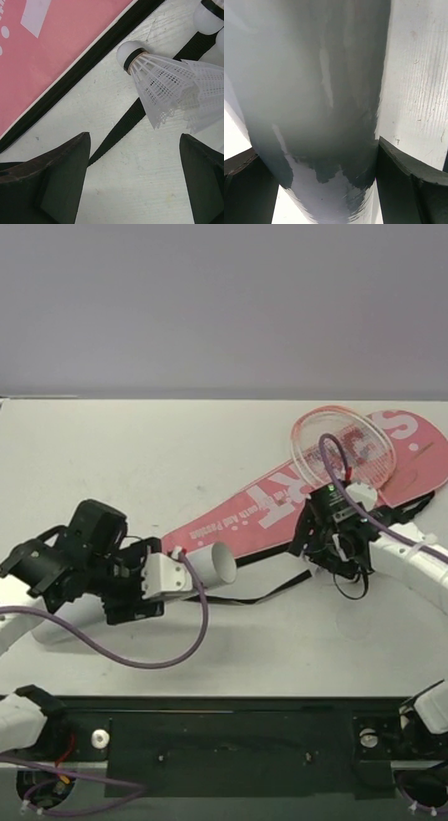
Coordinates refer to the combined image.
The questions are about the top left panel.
Guess how far the cover at [2, 60] is from the lens. Measure in centimeters. Reply in plain English.
=> 21.9 cm, roughly.
From the wrist camera, does the cover at [2, 60] show up left or right of the gripper? Reply in plain English.
=> I'm going with left.
